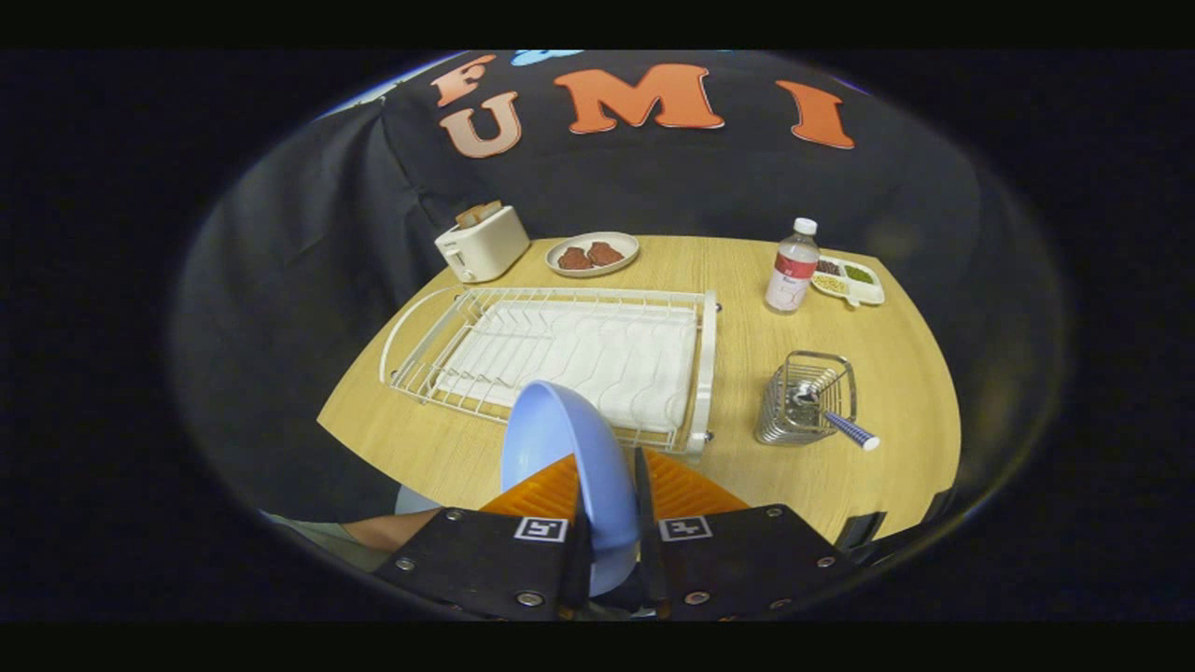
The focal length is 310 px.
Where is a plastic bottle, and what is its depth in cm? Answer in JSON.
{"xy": [798, 253], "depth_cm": 33.0}
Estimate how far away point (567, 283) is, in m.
0.573
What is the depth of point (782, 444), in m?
0.292
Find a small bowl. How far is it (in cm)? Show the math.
Pixel: (620, 241)
Opposite edges: (545, 261), (639, 248)
Apparent span = √((639 - 545)² + (261 - 248)²) = 95 px
True span ≈ 19.8 cm
Distance from the camera = focal length · true span / apparent span = 310 · 19.8 / 95 = 64.6 cm
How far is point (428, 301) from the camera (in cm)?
64.5
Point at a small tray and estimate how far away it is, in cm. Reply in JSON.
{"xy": [840, 286], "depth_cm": 42.3}
